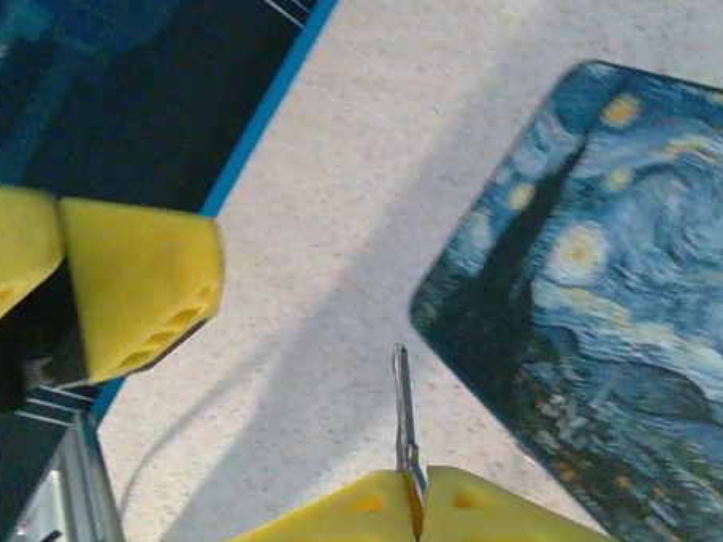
| camera-to-surface at <435, 249> distance | 15.0 inches |
| measured depth of the surface at <601, 503> | 6.5 inches |
| the surface at <314, 517> camera range | 3.0 inches |
| the surface at <2, 339> depth from viewpoint | 7.7 inches |
| the surface at <210, 160> depth | 28.8 inches |
| the surface at <378, 5> depth beyond the surface at <655, 284> | 15.8 inches |
